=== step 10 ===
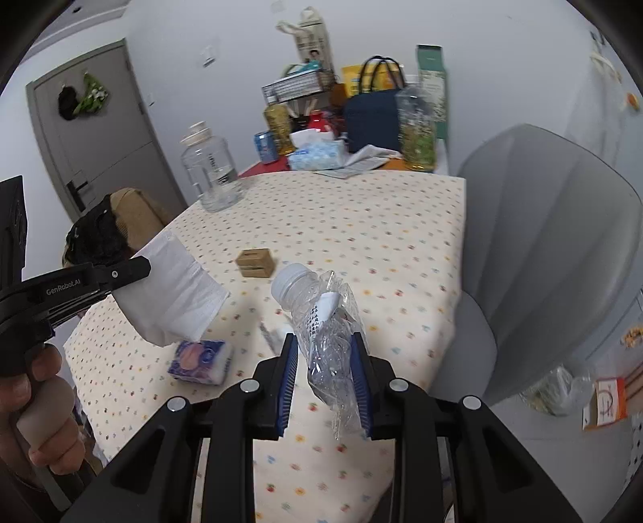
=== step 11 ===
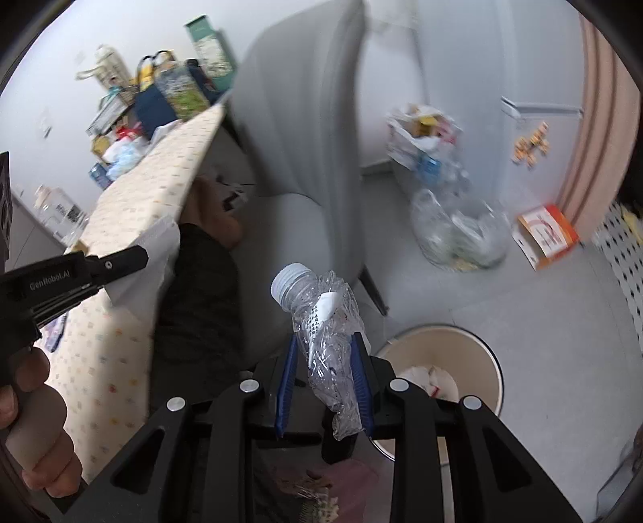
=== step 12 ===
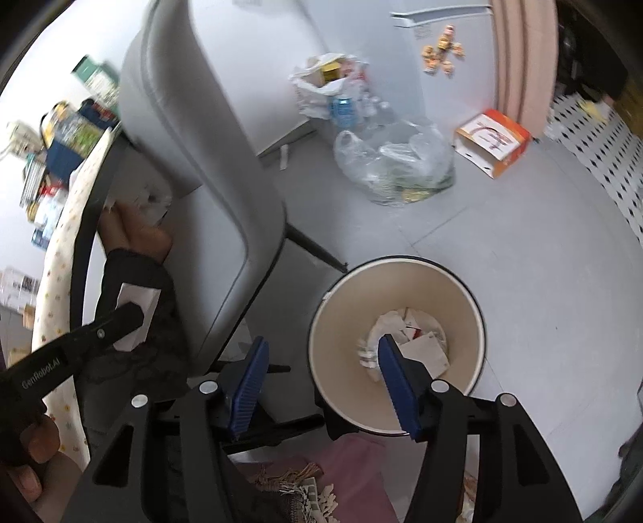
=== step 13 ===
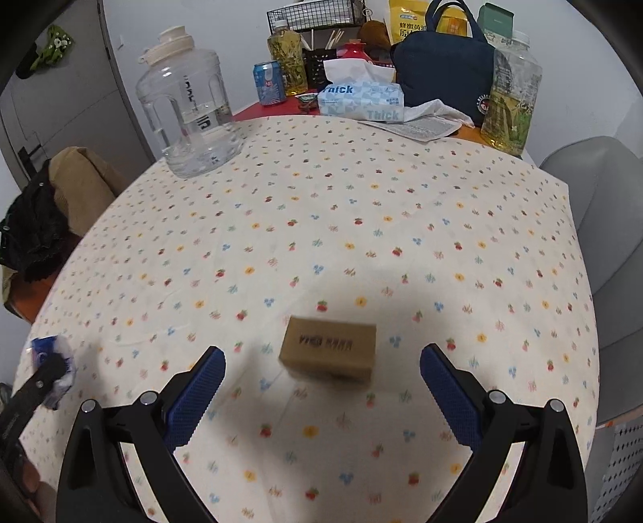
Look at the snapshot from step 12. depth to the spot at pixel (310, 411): 69.3 centimeters
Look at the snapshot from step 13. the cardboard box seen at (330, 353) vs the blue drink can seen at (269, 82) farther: the blue drink can
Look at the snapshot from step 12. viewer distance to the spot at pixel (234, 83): 76.4 centimeters
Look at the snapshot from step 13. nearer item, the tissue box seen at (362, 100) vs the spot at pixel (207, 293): the spot at pixel (207, 293)
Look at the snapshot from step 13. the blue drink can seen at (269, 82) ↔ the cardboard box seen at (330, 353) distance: 56.3 centimeters
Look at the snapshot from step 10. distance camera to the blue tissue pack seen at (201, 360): 23.4 centimeters
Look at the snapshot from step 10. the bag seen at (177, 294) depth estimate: 19.7 centimeters
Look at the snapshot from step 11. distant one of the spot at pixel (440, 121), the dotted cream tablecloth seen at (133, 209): the spot at pixel (440, 121)
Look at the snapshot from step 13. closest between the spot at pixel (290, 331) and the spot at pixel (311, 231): the spot at pixel (290, 331)
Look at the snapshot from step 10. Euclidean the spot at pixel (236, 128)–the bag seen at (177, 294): 124.6 centimeters
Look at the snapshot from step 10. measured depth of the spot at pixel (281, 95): 75.1 centimeters
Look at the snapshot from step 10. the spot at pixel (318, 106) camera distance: 75.7 centimeters
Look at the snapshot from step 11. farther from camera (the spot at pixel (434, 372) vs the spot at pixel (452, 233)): the spot at pixel (452, 233)
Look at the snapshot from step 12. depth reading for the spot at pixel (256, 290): 44.6 centimeters
